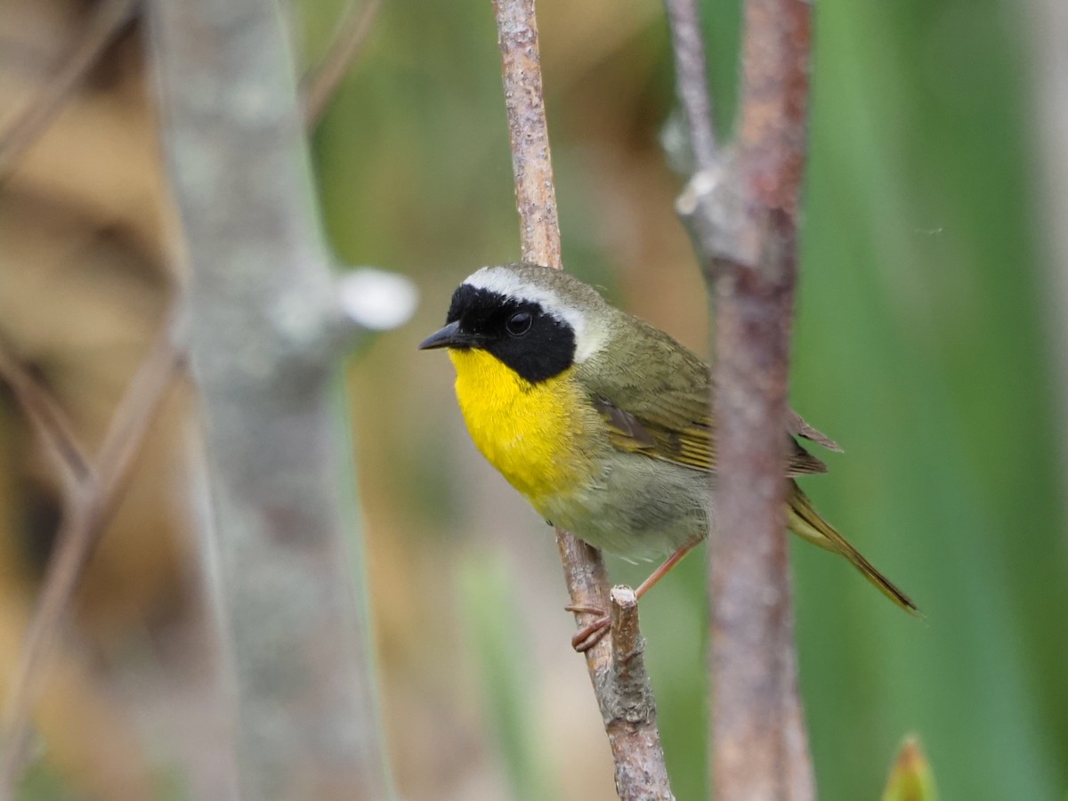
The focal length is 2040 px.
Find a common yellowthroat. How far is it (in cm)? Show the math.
Location: (602, 418)
Edges: (453, 303), (914, 610)
Size in pixels = sqrt((914 - 453)**2 + (610 - 303)**2) = 554 px
Real size ~ 10.5 cm
Depth = focal length * real size / size in pixels = 2040 * 10.5 / 554 = 38.7 cm
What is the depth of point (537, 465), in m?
0.378
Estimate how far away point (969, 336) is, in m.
0.381
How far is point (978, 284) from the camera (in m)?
0.381
